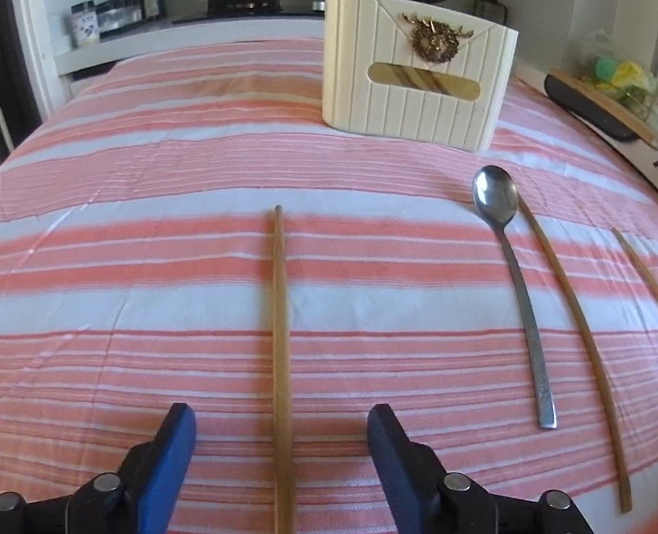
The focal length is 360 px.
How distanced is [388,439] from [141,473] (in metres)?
0.065

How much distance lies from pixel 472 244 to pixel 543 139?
30.0 centimetres

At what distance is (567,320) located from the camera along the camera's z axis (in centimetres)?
17.0

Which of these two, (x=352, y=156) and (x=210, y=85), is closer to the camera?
(x=352, y=156)

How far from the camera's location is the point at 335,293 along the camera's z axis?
0.164 meters

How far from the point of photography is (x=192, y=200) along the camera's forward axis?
8.11 inches

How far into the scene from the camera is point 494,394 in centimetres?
13.3

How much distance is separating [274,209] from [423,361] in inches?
4.63

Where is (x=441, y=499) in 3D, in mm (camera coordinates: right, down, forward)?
(27, 50, 66)

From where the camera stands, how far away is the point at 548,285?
0.187 metres

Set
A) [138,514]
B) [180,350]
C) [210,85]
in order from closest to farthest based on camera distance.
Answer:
1. [138,514]
2. [180,350]
3. [210,85]

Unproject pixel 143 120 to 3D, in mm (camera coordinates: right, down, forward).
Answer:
(-173, -151, 301)

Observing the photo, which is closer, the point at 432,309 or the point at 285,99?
the point at 432,309

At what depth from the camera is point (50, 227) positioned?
18.3 cm

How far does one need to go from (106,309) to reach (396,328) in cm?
13.1

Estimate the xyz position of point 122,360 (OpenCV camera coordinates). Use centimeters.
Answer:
(-8.2, 3.6, 12.5)

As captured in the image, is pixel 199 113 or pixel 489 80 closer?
pixel 489 80

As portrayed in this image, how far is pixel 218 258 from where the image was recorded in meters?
0.172

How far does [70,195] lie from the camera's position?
20.8 centimetres

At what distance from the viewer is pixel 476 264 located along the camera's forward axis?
18.9 cm

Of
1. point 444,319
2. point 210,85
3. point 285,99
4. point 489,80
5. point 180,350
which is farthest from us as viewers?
point 210,85

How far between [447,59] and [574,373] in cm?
23.8

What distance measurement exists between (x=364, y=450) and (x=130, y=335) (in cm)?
10.5
